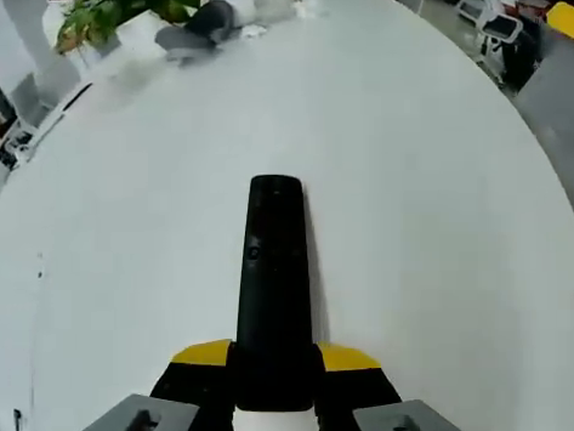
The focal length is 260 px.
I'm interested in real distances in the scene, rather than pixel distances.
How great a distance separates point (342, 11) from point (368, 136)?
0.429 meters

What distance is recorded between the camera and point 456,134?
19.6 cm

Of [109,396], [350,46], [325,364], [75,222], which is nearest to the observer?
[325,364]

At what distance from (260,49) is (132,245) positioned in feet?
1.121

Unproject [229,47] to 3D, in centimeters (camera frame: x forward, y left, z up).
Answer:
(37.4, 9.8, 29.4)

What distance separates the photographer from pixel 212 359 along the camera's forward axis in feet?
0.276

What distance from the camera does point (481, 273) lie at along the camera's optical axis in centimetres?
13.4

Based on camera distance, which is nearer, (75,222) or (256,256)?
(256,256)

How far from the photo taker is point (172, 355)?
0.142 m

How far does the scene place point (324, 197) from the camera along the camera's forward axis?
18.5 centimetres

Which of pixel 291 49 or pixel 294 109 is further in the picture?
pixel 291 49

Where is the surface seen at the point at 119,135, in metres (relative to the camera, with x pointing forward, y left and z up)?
(0.296, 0.237, 0.114)

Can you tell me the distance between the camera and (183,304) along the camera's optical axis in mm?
160

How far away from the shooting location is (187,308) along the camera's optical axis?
0.158m

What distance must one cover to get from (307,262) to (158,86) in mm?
386

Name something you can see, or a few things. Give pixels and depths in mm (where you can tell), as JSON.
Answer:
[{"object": "white table", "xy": [422, 207], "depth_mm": 167}, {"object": "grey mesh chair", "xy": [500, 26]}, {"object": "long black remote control", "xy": [274, 278], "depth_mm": 122}]

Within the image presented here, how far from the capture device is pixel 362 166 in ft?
0.635

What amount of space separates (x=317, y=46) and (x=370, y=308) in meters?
0.354
